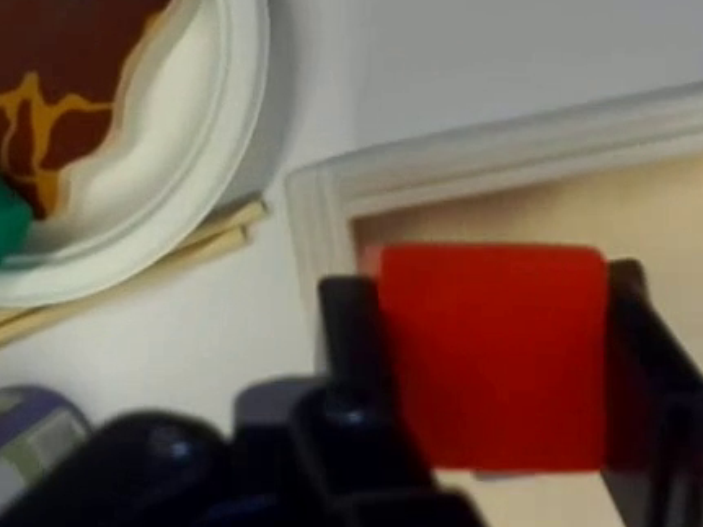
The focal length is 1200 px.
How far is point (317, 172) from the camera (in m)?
0.202
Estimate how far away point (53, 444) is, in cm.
33.2
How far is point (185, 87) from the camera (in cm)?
34.1
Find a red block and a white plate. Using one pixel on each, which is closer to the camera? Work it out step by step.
Red block: pixel (498, 307), depth ≈ 15.7 cm
White plate: pixel (150, 181), depth ≈ 34.4 cm
Compare the depths: 15.7 < 34.4
Closer to the camera: red block
